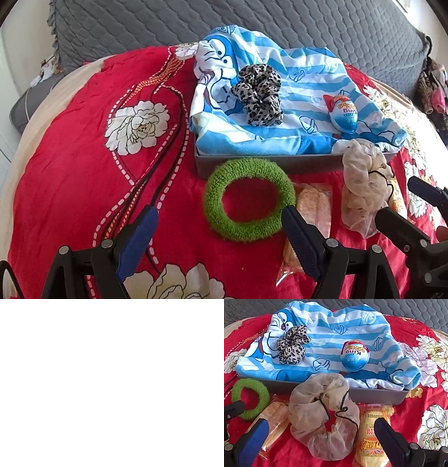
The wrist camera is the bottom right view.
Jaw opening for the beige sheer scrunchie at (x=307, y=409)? 8.4 centimeters
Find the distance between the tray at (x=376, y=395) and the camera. 17.1 centimeters
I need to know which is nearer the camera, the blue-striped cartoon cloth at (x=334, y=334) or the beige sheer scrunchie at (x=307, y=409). the beige sheer scrunchie
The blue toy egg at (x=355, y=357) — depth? 20.5 centimeters
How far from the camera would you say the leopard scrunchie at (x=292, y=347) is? 24.9 centimeters
